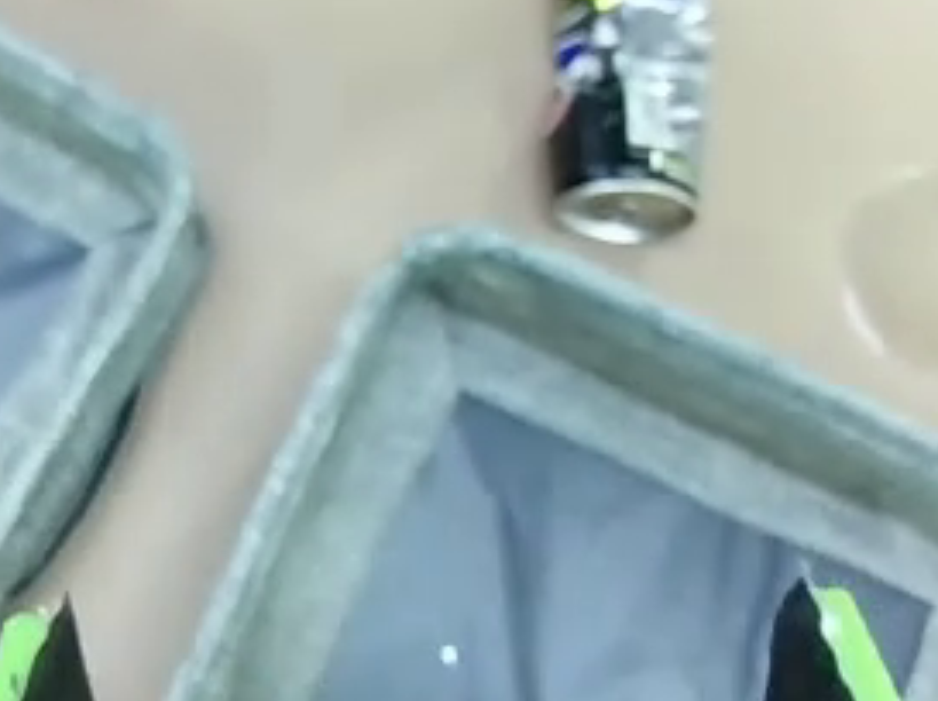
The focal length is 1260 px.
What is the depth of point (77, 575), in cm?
41.7
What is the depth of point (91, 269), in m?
0.44
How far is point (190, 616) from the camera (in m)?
0.42
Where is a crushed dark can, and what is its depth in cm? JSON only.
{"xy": [633, 25], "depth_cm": 44.3}
